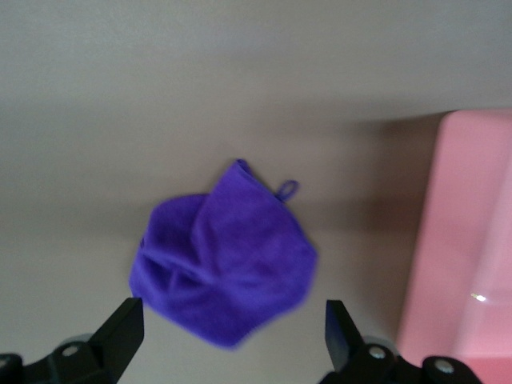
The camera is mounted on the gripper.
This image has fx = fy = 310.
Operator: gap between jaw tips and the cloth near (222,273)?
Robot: Roughly 0.148m
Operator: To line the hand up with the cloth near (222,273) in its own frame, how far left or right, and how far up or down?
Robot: 0.023m to the left and 0.036m down
